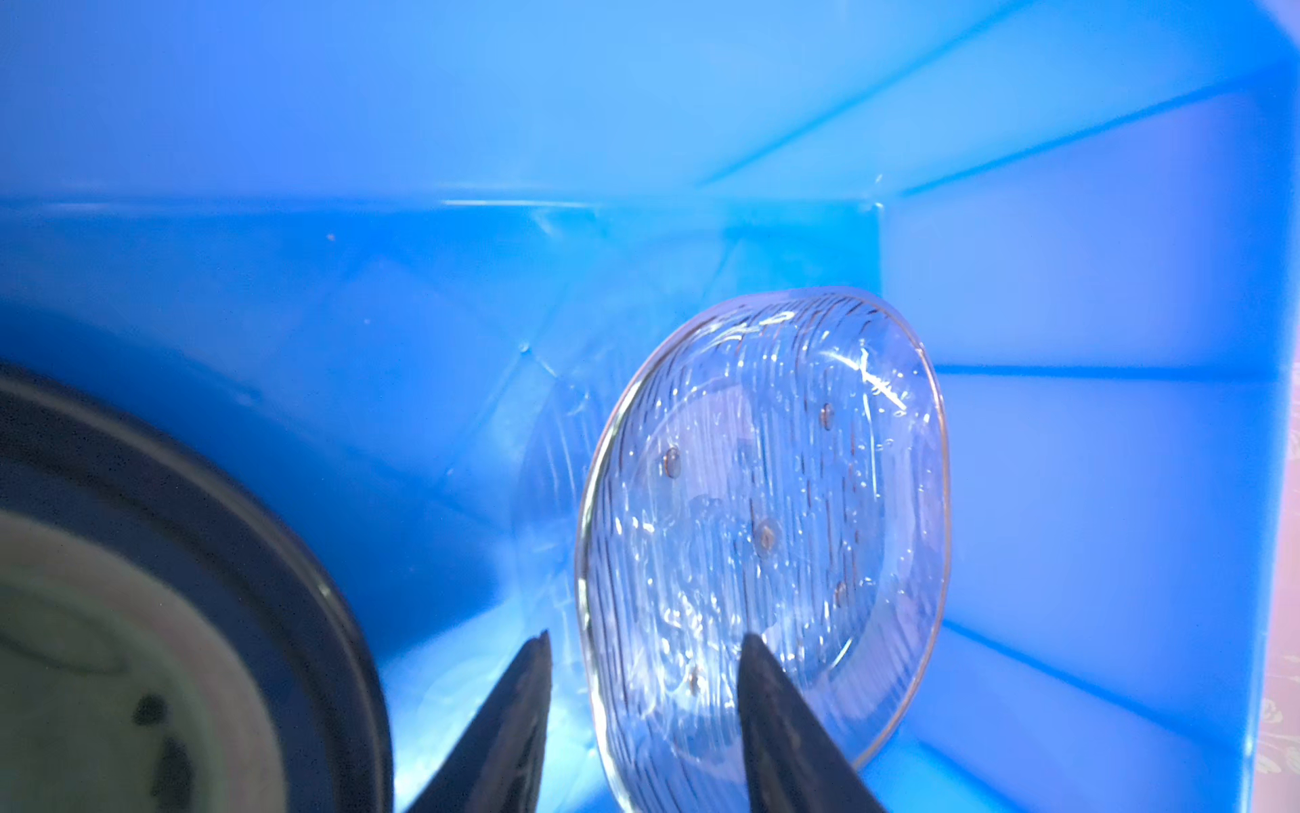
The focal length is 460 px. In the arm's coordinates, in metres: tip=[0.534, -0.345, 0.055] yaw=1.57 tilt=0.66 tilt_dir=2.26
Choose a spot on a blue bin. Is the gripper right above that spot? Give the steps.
Blue bin: pixel (363, 230)
Where the gripper would land: (614, 634)
Error right in the picture ≈ -0.047 m
Error up in the picture ≈ 0.082 m
Picture right, in the arm's axes = (cos(yaw), sin(yaw)) = (cos(1.57), sin(1.57)) = (0.001, 1.000)
Picture up, in the arm's axes = (-sin(yaw), cos(yaw)) = (-1.000, 0.001)
Move = error right × picture right + error up × picture up = -0.047 × (0.001, 1.000) + 0.082 × (-1.000, 0.001) = (-0.082, -0.047) m
New position = tip + move = (0.534, -0.345) + (-0.082, -0.047) = (0.452, -0.392) m
Distance to move = √((-0.082)² + (-0.047)²) = 0.095 m
Lined up (within 0.02 m)? 0.095 ≥ 0.02, so no
